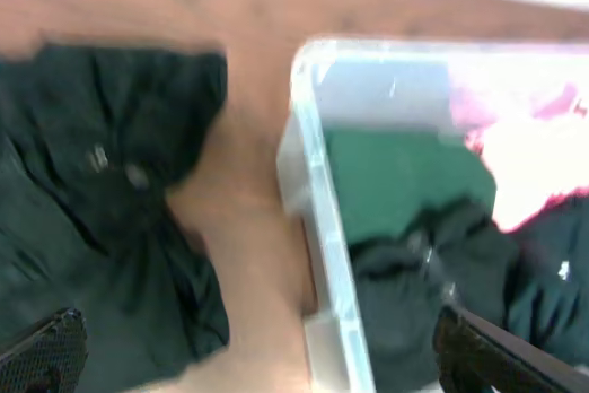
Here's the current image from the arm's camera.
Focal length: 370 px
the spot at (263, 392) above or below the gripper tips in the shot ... below
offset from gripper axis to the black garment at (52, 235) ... 14 cm left and 6 cm down
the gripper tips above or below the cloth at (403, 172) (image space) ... below
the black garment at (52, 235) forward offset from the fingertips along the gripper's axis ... 14 cm
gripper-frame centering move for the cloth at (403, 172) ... 13 cm right and 5 cm down
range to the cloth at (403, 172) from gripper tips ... 26 cm
